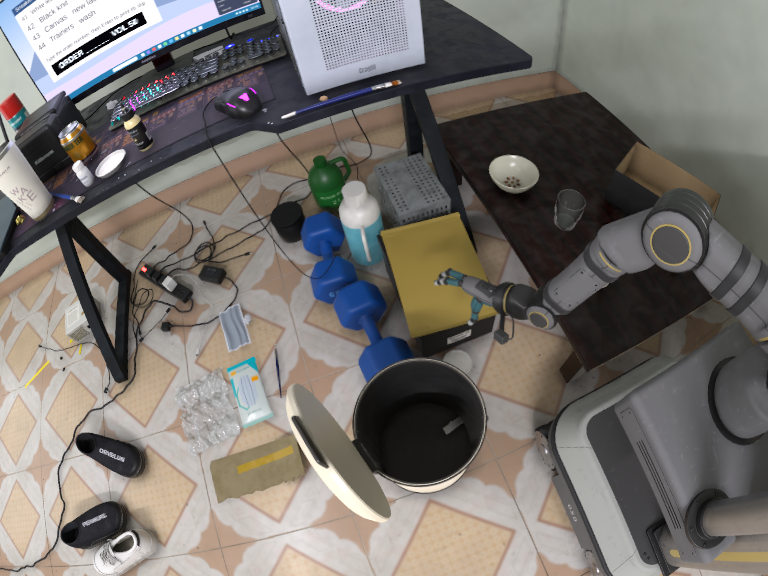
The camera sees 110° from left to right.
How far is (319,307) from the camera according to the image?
49.52 inches

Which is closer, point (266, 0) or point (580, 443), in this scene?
point (580, 443)

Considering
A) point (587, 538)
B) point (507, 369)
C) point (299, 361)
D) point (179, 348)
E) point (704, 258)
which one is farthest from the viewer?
point (179, 348)

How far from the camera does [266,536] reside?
2.955ft

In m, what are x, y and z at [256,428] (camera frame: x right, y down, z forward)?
(-0.369, 0.407, 1.070)

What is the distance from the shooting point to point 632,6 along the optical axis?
103.2cm

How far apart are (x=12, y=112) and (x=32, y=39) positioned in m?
0.245

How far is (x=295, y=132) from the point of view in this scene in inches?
62.87

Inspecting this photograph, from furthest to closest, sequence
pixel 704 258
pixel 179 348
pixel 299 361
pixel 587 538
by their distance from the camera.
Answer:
pixel 179 348
pixel 299 361
pixel 587 538
pixel 704 258

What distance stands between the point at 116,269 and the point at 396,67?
1.343m

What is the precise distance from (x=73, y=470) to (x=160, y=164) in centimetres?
120.9

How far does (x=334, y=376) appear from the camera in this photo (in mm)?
1129

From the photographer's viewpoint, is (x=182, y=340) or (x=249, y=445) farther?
(x=182, y=340)

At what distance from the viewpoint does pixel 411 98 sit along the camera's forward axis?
1.153 meters

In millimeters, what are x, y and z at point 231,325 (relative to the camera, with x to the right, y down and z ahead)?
(-506, 124, 1257)

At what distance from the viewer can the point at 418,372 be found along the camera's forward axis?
817 mm

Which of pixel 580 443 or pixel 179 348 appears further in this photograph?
pixel 179 348

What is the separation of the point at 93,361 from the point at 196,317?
0.512 meters

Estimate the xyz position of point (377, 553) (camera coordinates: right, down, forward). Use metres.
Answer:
(-0.016, 0.669, 0.855)

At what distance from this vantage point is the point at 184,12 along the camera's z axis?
68.2 cm

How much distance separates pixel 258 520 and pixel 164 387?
552mm

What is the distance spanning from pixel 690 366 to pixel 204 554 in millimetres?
1233

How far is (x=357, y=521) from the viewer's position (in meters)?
0.906
